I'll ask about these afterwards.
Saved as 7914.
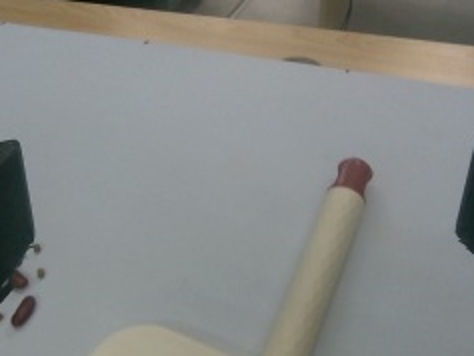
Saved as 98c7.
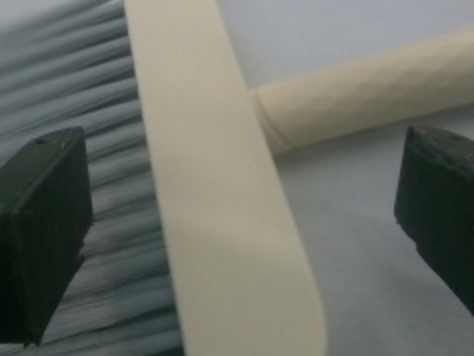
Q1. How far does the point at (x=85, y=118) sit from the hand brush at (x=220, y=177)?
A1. 8 cm

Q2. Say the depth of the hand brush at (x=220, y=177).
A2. 9 cm

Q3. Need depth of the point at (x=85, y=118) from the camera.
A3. 14 cm

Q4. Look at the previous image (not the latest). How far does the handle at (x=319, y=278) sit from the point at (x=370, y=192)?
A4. 8 cm

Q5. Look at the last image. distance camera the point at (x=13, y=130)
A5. 15 cm

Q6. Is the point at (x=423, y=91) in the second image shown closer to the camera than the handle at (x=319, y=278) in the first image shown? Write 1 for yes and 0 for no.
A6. 1

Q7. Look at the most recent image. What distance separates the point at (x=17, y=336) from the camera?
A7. 7 cm

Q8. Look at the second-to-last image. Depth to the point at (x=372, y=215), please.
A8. 27 cm

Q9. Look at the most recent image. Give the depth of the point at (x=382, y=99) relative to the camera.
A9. 13 cm

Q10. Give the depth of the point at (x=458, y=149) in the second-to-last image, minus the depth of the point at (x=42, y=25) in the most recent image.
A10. 13 cm

